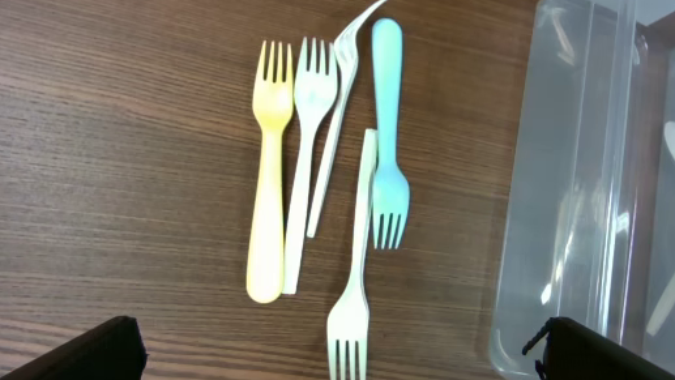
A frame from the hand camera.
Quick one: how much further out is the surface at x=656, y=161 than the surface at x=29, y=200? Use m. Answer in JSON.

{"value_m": 0.110}

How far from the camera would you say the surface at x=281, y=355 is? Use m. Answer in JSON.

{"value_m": 0.256}

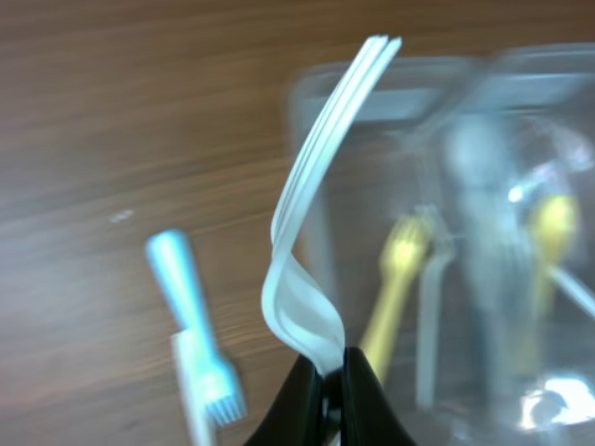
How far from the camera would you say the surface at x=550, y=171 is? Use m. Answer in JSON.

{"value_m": 0.359}

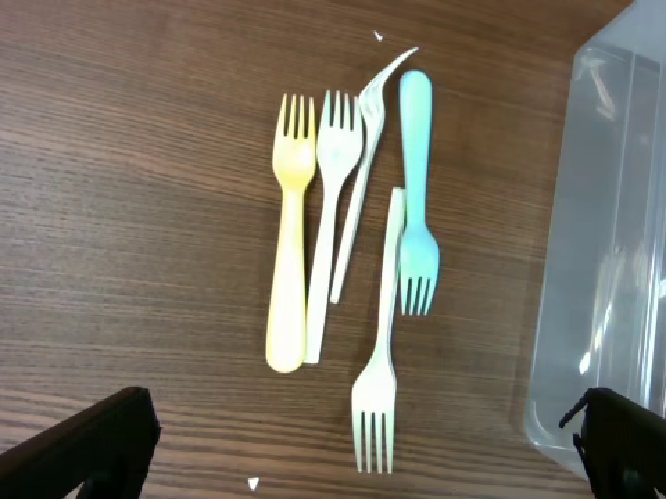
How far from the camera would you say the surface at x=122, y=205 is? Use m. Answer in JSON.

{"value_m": 0.255}

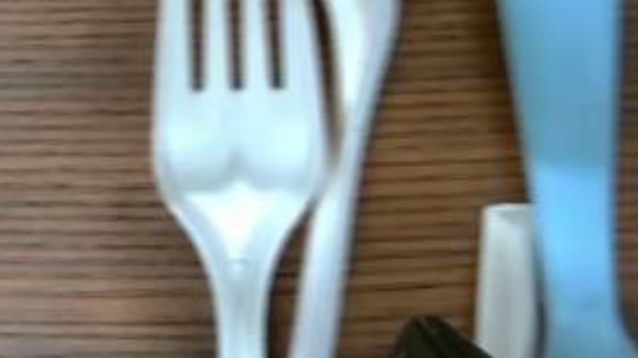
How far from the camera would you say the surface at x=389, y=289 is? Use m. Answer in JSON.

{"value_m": 0.148}

